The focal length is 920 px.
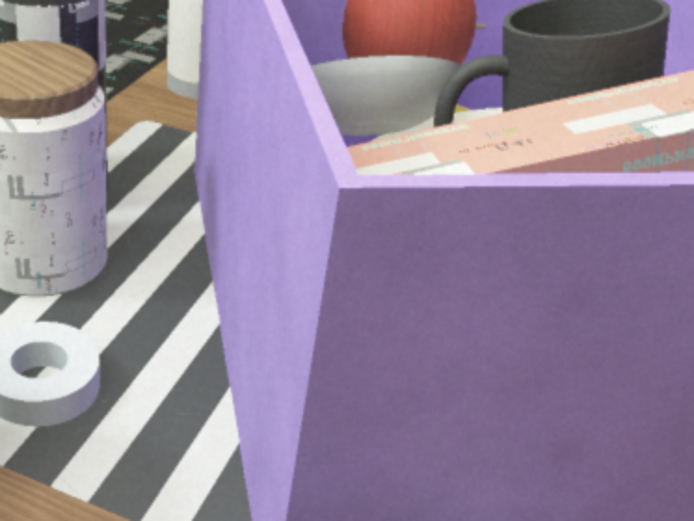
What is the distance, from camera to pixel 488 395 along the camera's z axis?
13.38 inches

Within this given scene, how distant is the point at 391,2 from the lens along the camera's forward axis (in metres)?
0.556

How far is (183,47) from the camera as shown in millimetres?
796

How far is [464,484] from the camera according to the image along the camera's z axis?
14.43 inches

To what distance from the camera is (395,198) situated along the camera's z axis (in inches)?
11.12

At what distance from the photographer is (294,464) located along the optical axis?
342mm

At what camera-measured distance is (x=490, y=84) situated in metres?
0.723

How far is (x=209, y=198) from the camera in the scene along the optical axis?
0.613 metres
